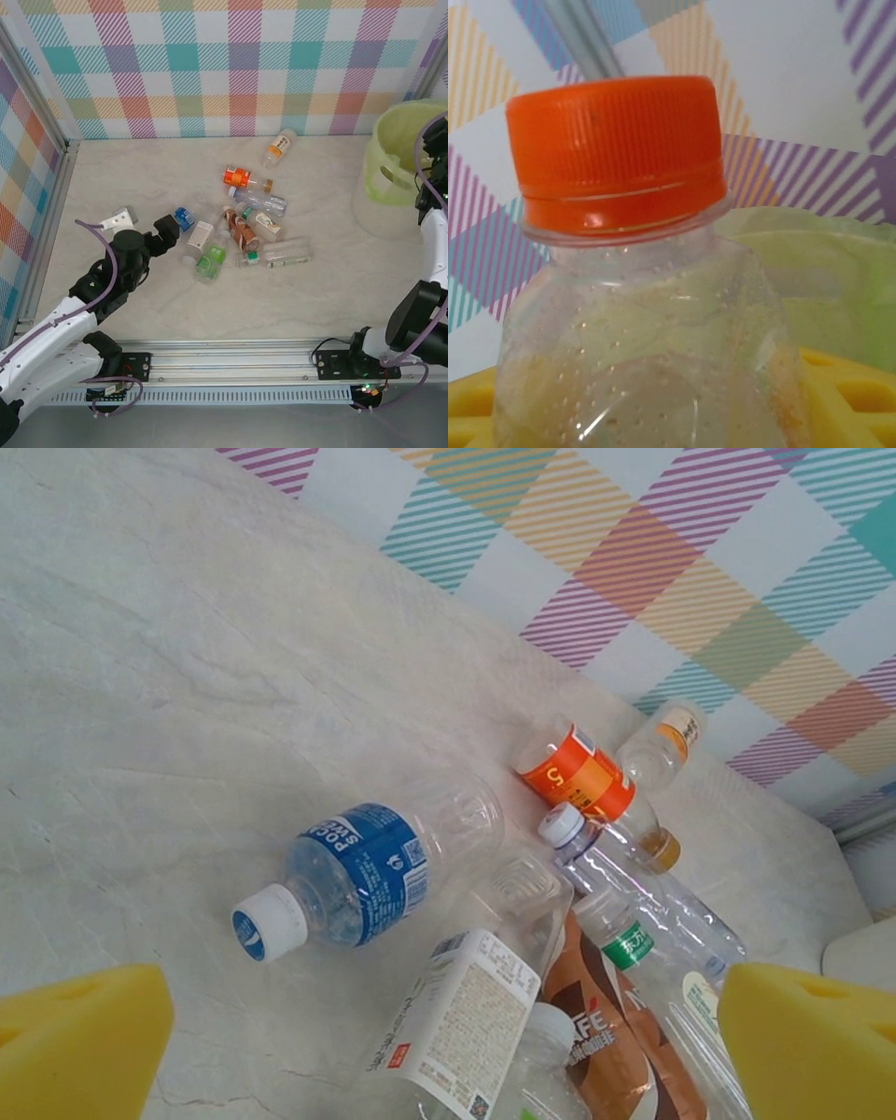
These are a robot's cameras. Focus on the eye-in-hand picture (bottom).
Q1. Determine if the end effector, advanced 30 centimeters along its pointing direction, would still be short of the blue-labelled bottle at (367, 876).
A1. No.

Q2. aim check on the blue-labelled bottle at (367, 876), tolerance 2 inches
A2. No.

